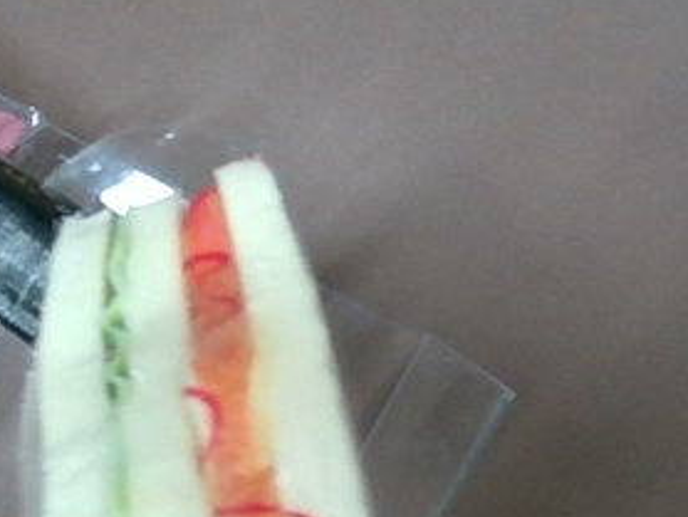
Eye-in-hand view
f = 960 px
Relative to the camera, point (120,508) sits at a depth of 14.3 centimeters.
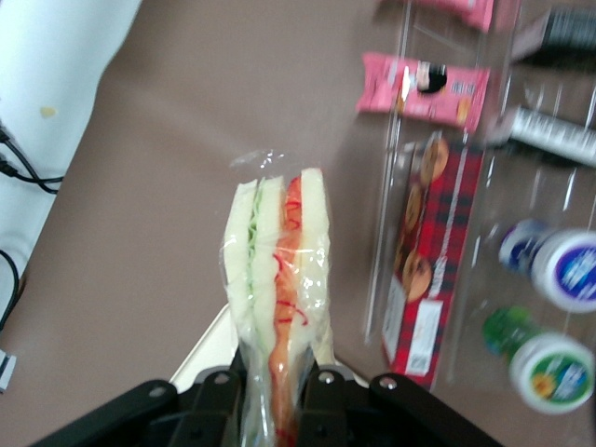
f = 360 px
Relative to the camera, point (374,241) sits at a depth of 43.5 centimeters.
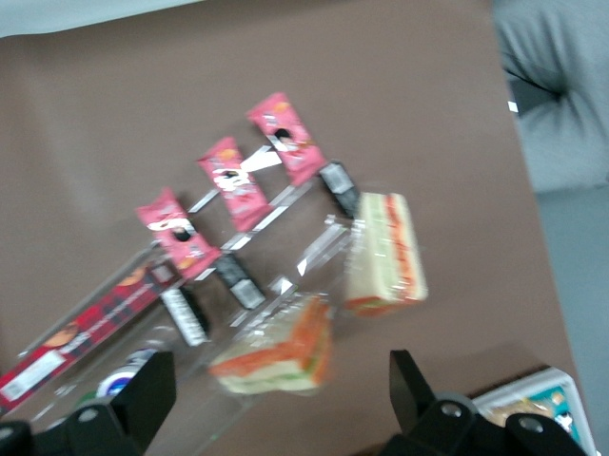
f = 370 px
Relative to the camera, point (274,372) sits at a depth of 35.4 centimeters.
